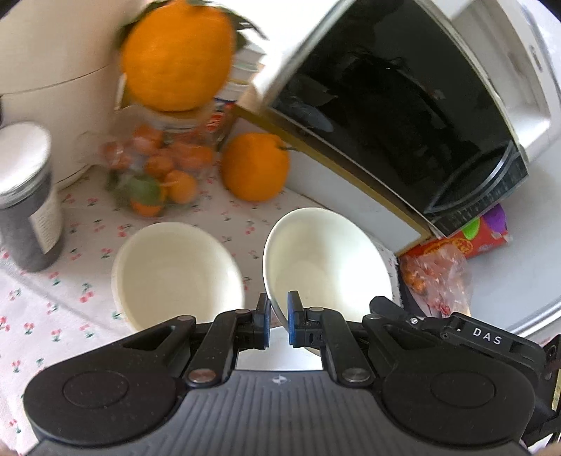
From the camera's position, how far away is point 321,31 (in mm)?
222

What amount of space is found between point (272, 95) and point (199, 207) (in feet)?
0.548

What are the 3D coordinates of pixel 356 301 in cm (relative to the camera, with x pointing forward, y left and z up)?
(19.4, -6.1, -5.0)

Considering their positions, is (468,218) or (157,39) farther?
(468,218)

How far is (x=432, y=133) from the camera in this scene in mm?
312

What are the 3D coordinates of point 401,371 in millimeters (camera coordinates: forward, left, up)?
(57, -33, -35)

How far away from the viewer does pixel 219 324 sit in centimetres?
8.9

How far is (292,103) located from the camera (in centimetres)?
29.6

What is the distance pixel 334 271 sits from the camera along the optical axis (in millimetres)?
205

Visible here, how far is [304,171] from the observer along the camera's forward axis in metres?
0.428

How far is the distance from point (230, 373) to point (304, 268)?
137mm

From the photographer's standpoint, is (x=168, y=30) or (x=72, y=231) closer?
(x=168, y=30)

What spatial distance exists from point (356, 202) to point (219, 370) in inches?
17.81

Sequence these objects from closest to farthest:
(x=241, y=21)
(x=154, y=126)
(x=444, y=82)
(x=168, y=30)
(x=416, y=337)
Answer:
(x=416, y=337), (x=168, y=30), (x=241, y=21), (x=154, y=126), (x=444, y=82)

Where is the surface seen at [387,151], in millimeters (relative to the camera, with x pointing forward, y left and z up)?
(342, -158, 126)

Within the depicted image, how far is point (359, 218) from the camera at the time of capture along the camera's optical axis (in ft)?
1.640

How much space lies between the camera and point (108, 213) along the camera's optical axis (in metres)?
0.236

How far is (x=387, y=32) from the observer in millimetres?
210

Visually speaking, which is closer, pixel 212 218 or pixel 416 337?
pixel 416 337

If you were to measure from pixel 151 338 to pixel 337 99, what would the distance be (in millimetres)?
319

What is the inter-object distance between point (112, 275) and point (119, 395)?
206mm

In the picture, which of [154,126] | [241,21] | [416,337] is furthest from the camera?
[154,126]

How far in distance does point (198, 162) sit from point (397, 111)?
26.2 cm
